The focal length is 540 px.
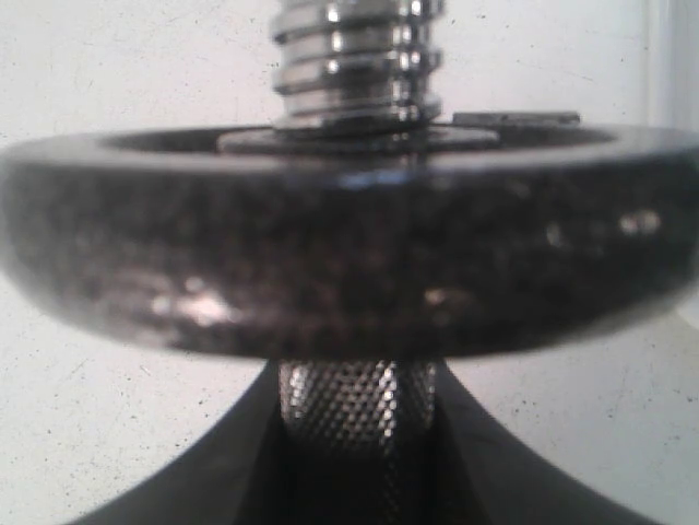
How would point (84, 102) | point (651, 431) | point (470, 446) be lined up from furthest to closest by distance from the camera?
point (84, 102)
point (651, 431)
point (470, 446)

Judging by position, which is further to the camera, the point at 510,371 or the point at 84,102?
the point at 84,102

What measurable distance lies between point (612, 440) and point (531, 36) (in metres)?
0.143

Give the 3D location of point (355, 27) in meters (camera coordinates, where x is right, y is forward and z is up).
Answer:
(0.001, 0.069, 0.027)

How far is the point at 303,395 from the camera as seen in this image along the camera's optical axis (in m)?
0.073

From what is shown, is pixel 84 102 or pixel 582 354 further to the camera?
pixel 84 102

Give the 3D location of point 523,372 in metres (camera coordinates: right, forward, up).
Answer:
(0.058, 0.179, -0.044)

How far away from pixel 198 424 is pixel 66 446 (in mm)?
50

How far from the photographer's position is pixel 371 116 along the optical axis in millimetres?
71

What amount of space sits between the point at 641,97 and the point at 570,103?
0.081 ft

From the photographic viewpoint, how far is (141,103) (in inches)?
8.85

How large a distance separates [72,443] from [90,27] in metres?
0.176

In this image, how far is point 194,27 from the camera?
230 mm

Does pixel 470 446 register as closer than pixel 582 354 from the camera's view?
Yes

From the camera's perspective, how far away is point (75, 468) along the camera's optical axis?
19.2 cm

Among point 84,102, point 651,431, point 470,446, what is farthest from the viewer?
point 84,102

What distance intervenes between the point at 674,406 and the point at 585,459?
0.107 ft

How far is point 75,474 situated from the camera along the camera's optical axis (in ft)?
0.629

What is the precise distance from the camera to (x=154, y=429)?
19.1 cm

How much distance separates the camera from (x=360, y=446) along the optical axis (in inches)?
2.82

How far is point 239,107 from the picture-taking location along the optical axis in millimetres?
214

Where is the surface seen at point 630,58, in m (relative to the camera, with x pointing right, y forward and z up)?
(0.103, 0.198, 0.065)

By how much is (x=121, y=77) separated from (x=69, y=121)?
0.029 meters
